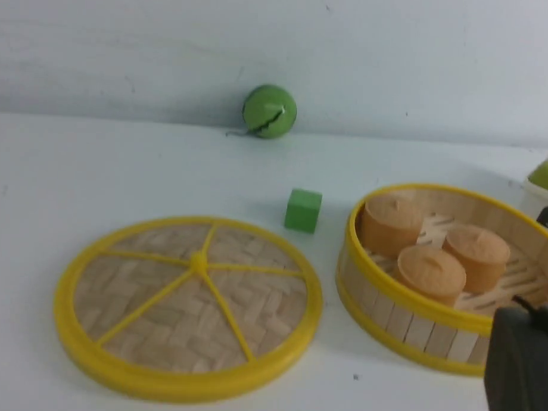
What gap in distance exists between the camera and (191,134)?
0.754 metres

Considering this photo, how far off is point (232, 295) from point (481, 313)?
0.220 meters

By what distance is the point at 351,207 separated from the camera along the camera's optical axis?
25.39 inches

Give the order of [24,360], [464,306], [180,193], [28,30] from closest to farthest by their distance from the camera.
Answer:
[24,360], [464,306], [180,193], [28,30]

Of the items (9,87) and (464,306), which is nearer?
(464,306)

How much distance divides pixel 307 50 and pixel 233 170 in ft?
0.686

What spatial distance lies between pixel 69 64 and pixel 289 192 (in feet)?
1.112

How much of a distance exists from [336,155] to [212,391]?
44.3 centimetres

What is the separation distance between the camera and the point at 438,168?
0.763 m

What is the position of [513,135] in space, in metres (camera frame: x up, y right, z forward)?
(0.116, 0.395, 0.863)

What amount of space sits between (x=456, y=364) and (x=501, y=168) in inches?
17.60

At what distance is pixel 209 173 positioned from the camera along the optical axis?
67.1cm

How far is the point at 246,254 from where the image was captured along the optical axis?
0.495 meters

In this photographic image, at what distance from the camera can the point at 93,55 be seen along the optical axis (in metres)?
0.729

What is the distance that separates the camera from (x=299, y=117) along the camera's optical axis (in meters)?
0.806

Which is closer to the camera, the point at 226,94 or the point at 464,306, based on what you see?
the point at 464,306

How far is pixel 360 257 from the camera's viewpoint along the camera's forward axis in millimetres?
460

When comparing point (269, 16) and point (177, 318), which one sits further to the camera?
point (269, 16)

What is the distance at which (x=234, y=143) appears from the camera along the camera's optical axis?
0.747 m

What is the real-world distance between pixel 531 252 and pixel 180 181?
40.0cm

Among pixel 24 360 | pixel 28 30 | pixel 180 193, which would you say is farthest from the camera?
pixel 28 30

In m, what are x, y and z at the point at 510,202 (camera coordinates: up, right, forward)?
(0.004, 0.318, 0.703)

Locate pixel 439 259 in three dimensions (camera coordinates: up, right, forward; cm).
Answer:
(-4.6, 14.2, 45.2)
